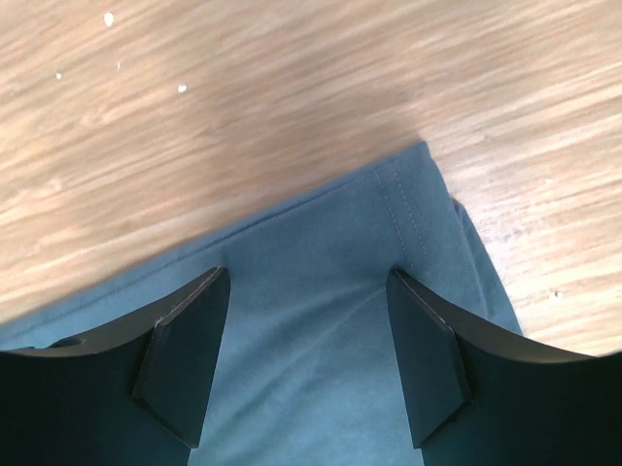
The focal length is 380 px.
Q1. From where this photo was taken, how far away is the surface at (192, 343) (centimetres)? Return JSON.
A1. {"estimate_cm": 10.6}

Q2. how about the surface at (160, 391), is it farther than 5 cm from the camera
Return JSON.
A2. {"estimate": true}

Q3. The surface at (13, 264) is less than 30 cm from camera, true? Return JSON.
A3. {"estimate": true}

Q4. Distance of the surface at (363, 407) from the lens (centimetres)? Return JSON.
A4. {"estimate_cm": 17.0}

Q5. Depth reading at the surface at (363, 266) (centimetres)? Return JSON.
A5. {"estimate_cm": 15.3}

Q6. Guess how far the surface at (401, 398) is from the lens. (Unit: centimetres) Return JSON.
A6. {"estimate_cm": 16.5}

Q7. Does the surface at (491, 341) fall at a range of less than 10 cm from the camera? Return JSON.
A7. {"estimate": true}

